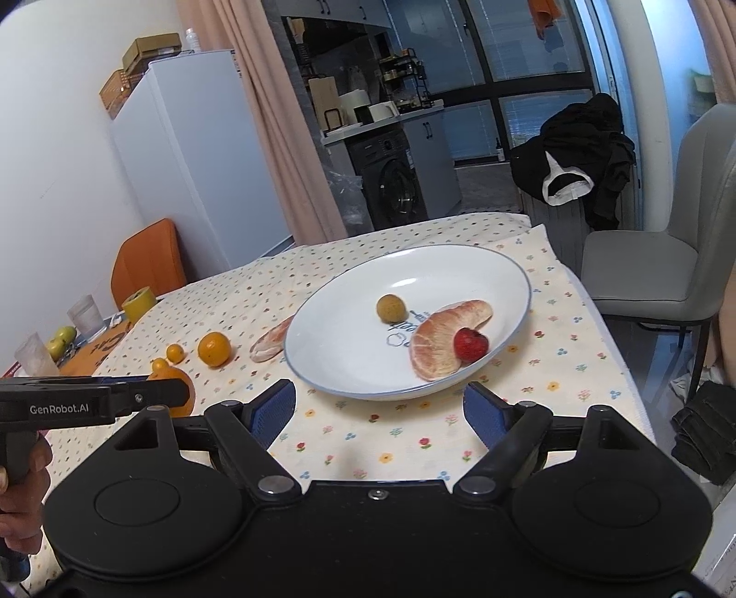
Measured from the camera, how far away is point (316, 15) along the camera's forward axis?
4.745 ft

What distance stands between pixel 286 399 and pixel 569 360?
0.636ft

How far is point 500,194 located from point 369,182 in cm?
134.1

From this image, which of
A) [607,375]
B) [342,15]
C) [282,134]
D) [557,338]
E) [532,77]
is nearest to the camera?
[607,375]

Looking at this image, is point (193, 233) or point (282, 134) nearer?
point (193, 233)

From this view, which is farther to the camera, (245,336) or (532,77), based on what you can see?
(532,77)

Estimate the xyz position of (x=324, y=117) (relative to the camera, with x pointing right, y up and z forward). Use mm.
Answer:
(-279, 976, 1589)

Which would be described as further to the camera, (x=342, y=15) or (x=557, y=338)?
(x=342, y=15)

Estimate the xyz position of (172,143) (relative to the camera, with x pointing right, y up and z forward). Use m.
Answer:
(-0.693, 0.541, 0.910)

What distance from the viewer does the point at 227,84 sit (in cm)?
102.0

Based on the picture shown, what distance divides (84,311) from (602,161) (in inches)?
58.88

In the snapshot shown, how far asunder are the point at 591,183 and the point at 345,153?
1160mm

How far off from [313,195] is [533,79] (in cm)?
196.2

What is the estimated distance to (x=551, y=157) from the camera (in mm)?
939

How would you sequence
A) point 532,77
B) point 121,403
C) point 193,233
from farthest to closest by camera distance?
point 532,77 > point 193,233 > point 121,403

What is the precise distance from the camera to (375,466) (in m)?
0.198

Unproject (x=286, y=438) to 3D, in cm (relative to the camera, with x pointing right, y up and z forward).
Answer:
(-6.9, -10.1, 23.8)

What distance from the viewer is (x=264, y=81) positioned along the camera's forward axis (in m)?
1.097

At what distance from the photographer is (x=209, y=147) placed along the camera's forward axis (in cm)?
100.7

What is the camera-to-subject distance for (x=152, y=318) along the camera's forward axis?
21.60 inches

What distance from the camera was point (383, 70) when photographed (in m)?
2.394

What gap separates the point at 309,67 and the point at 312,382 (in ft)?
5.975

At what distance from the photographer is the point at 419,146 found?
7.110 feet
